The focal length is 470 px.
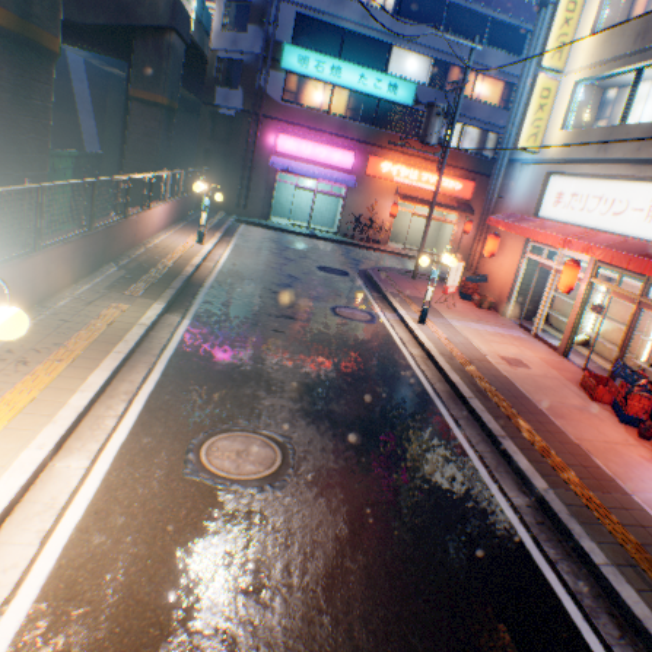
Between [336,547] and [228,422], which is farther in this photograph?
[228,422]

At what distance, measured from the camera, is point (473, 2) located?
2509cm

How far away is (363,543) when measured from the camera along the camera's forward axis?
17.5 ft

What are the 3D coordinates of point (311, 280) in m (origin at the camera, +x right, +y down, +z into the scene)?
(-0.43, -1.67, 16.92)

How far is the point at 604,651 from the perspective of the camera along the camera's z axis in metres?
4.46

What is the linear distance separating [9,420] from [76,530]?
1890 millimetres

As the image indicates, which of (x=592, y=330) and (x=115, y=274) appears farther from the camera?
(x=592, y=330)

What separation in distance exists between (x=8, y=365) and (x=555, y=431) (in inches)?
352

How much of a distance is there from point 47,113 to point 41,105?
34cm

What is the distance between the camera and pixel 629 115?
13.0 meters

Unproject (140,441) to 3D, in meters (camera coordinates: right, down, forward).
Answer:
(-2.33, 1.46, 6.43)

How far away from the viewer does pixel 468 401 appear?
29.5ft

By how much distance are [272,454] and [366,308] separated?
346 inches

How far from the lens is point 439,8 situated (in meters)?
25.7

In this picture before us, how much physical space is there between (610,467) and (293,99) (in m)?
25.6

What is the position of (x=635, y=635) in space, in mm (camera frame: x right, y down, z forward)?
(3213, 3196, 4634)

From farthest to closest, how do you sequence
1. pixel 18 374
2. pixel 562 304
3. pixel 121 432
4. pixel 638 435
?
pixel 562 304 > pixel 638 435 > pixel 18 374 > pixel 121 432

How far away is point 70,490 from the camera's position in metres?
5.40

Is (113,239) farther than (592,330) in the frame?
No

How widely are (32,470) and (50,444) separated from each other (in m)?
0.47

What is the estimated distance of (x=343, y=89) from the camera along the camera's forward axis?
1036 inches

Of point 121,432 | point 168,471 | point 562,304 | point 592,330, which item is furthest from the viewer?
point 562,304

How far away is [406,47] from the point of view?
25.7 metres
